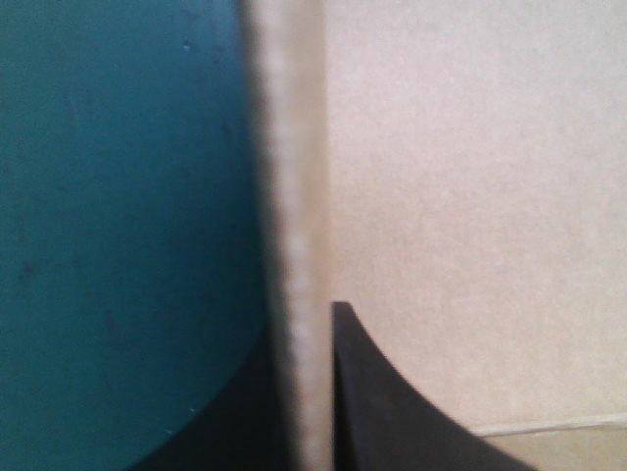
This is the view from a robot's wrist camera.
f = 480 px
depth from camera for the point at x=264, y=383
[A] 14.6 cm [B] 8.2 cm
[B]

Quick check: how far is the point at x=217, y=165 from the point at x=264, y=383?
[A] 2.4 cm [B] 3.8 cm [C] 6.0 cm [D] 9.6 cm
[D]

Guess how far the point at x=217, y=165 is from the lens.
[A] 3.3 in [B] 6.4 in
[B]

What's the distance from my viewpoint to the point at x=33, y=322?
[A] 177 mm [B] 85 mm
[A]

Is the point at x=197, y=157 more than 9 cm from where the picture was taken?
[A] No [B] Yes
[B]

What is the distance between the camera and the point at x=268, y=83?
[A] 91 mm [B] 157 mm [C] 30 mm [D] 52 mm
[B]

